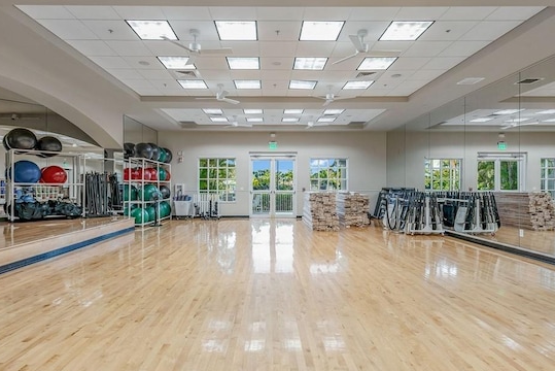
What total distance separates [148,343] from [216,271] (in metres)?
2.26

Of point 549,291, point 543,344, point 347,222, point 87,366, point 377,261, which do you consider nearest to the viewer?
point 87,366

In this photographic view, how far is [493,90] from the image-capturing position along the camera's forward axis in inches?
289

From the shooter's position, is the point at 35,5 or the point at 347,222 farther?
the point at 347,222

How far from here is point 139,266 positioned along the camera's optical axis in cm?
505

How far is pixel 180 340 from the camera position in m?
2.60

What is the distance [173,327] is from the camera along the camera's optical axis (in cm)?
286

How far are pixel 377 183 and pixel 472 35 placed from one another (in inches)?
336

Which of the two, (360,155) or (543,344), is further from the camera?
(360,155)

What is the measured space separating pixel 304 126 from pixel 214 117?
3386 millimetres

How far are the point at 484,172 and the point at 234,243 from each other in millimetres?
6150

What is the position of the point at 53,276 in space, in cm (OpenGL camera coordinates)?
(-302, -123, -444)

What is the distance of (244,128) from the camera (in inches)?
503

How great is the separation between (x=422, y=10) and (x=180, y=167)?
10319 mm

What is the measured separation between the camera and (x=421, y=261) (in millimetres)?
5618

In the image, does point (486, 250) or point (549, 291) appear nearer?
point (549, 291)

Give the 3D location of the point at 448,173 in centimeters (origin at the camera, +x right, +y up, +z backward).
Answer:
(455, 32, -917)

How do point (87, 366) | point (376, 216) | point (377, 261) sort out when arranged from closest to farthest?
point (87, 366) → point (377, 261) → point (376, 216)

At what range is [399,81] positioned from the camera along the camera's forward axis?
750 centimetres

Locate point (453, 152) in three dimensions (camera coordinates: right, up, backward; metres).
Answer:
(4.55, 0.87, -8.90)

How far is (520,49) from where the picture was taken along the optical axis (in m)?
5.48

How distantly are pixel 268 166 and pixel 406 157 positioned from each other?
16.4 feet

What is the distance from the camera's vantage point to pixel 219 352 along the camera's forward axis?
2.43 meters
